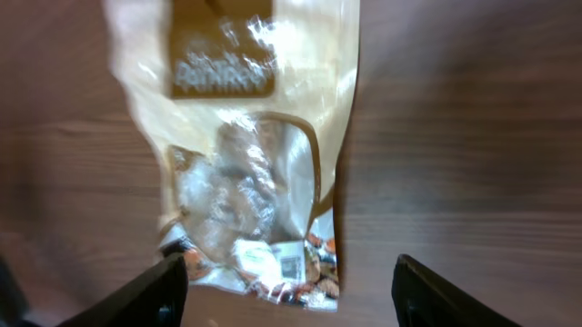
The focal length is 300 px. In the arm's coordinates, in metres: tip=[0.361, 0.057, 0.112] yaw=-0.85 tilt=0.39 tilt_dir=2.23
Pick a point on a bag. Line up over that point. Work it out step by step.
Bag: pixel (235, 68)
Going straight down, the gripper lands at: (354, 156)
Error right in the image ≈ -0.067 m
Error up in the image ≈ 0.052 m
Image right, in the arm's axes = (cos(yaw), sin(yaw)) = (cos(-0.85), sin(-0.85)) = (0.660, -0.751)
Image up, in the arm's axes = (-sin(yaw), cos(yaw)) = (0.751, 0.660)
Move = error right × image right + error up × image up = -0.067 × (0.660, -0.751) + 0.052 × (0.751, 0.660) = (-0.005, 0.085) m
New position = tip + move = (0.361, 0.057) + (-0.005, 0.085) = (0.356, 0.142) m
Length of the move = √((-0.005)² + 0.085²) = 0.085 m
Lined up before the move (within 0.02 m)? 0.085 ≥ 0.02, so no
